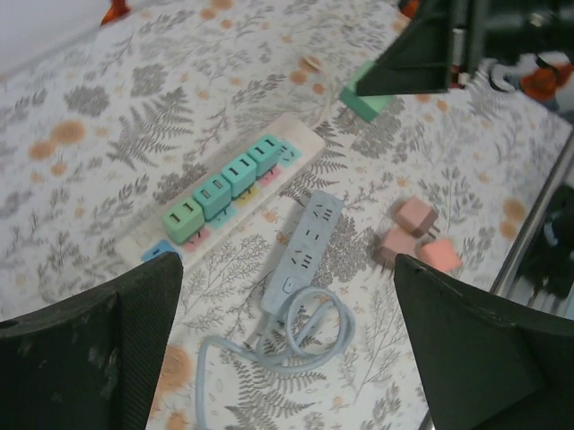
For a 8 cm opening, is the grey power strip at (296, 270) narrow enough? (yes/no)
yes

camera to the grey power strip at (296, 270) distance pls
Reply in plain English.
The camera sees the grey power strip at (296, 270) at a depth of 0.416 m.

